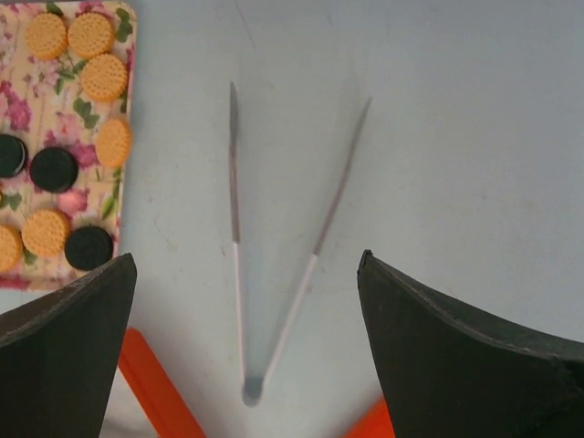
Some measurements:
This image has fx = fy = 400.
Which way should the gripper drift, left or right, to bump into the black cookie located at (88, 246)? Left.
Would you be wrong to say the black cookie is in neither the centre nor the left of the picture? Yes.
